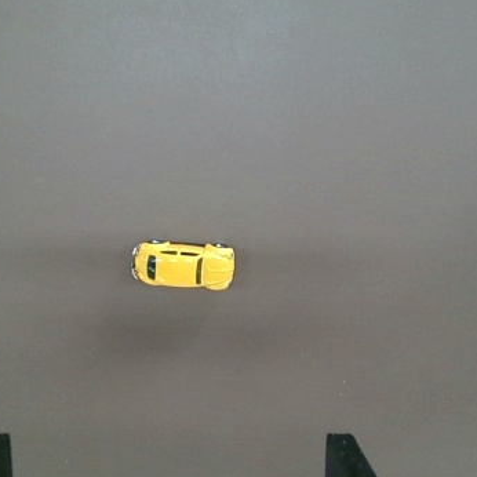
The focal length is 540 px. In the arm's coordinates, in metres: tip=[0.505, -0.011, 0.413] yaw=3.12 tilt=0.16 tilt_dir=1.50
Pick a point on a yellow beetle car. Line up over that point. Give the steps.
Yellow beetle car: pixel (161, 264)
Spot straight below the gripper: (196, 204)
Error right in the picture ≈ -0.037 m
Error up in the picture ≈ -0.056 m
Picture right, in the arm's axes = (cos(yaw), sin(yaw)) = (cos(3.12), sin(3.12)) = (-1.000, 0.022)
Picture up, in the arm's axes = (-sin(yaw), cos(yaw)) = (-0.022, -1.000)
Move = error right × picture right + error up × picture up = -0.037 × (-1.000, 0.022) + (-0.056) × (-0.022, -1.000) = (0.038, 0.055) m
Goal = tip + move = (0.505, -0.011) + (0.038, 0.055) = (0.543, 0.044) m
Length of the move = √(0.038² + 0.055²) = 0.067 m
Already lined up (within 0.02 m)? 0.067 ≥ 0.02, so no
